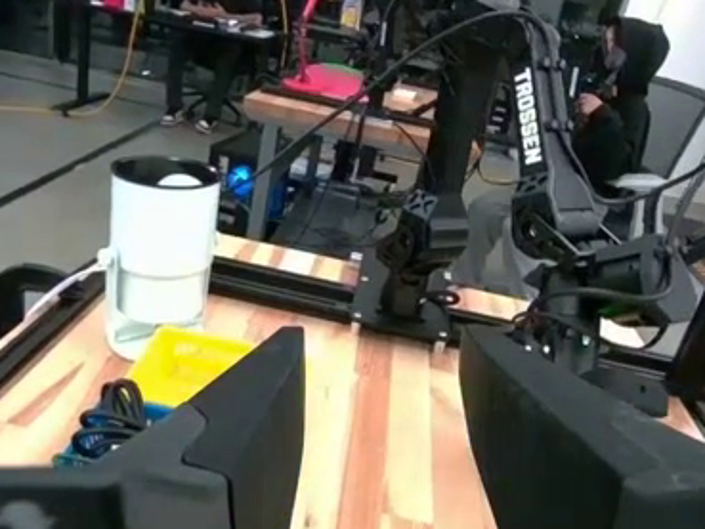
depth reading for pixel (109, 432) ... 0.44 m
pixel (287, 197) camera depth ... 3.06 m
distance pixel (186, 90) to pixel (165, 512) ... 5.24 m
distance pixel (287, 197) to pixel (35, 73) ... 3.52 m
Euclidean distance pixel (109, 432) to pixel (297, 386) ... 0.40 m
